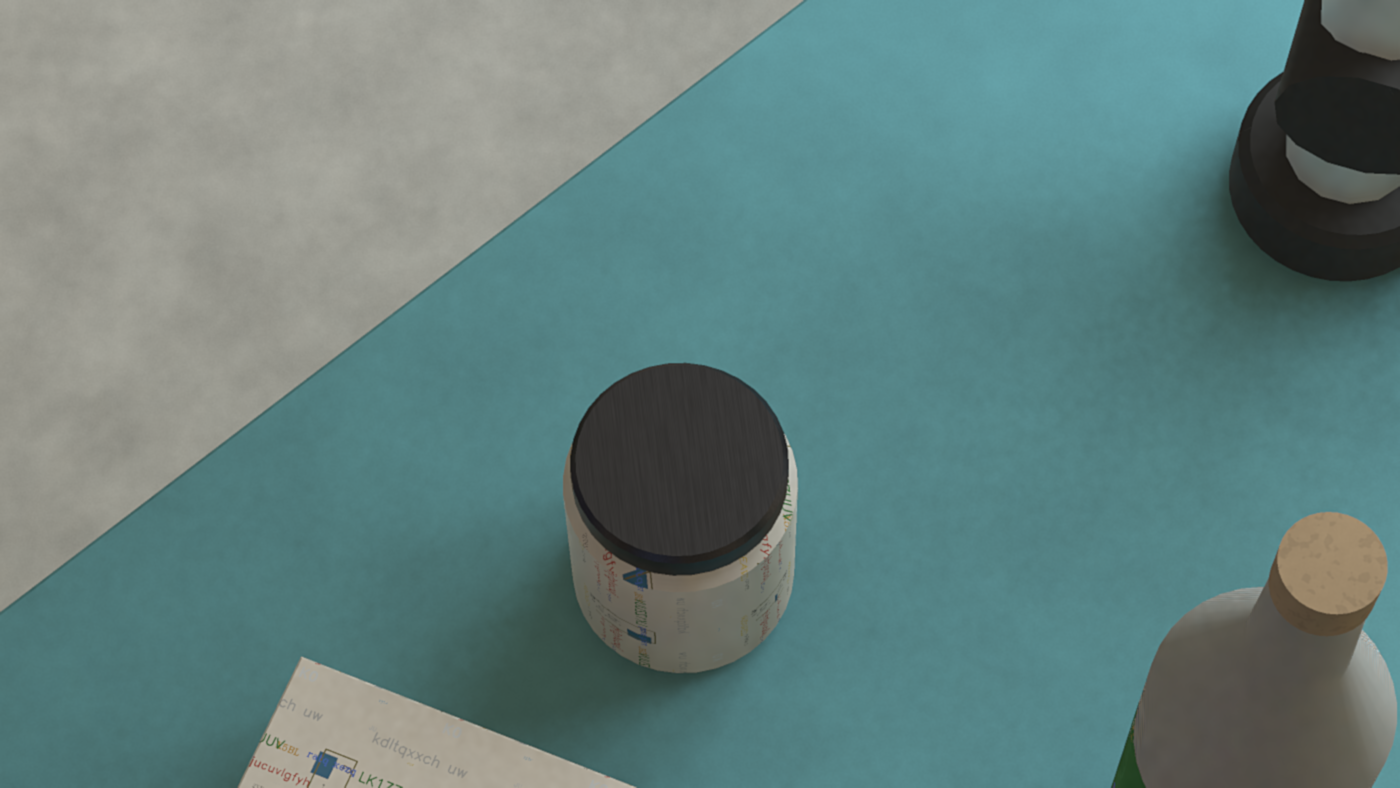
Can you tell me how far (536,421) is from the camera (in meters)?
1.270

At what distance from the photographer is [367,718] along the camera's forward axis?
1.167 metres

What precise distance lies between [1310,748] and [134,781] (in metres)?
0.445

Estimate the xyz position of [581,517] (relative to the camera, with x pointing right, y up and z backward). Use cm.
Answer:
(-4.0, -4.2, -115.1)

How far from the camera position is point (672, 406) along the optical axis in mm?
1155

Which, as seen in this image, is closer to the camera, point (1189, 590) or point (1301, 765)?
point (1301, 765)

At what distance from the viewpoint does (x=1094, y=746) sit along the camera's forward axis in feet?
3.985

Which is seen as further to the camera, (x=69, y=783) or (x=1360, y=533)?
(x=69, y=783)

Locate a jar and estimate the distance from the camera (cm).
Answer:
(681, 517), 113.8 cm

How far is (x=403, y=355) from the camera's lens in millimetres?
1282

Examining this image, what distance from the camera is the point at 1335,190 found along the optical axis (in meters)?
1.260

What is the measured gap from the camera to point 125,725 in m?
1.221

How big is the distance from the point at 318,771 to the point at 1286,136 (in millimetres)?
437

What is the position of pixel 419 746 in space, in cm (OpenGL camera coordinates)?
(-9.7, -12.2, -116.3)

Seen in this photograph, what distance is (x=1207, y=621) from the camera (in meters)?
1.010

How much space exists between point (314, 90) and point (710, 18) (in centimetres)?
26.4

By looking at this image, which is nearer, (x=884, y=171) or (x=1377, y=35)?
(x=1377, y=35)

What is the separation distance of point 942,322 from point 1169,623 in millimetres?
146
